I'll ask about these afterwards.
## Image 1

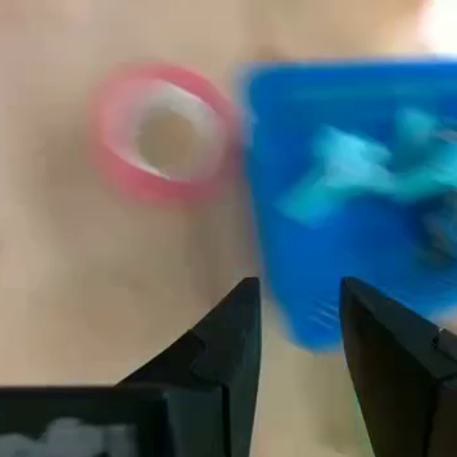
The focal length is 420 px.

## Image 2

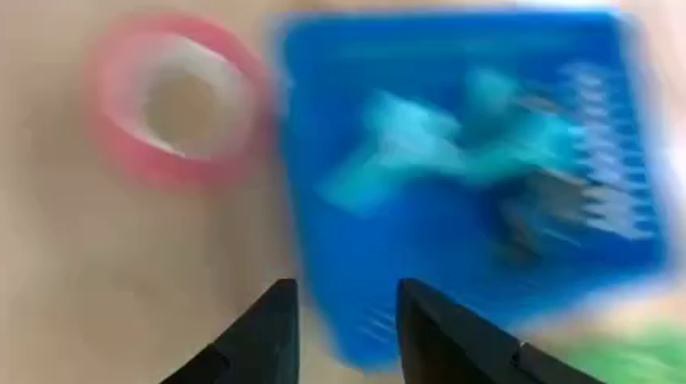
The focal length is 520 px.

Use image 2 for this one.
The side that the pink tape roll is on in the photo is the left.
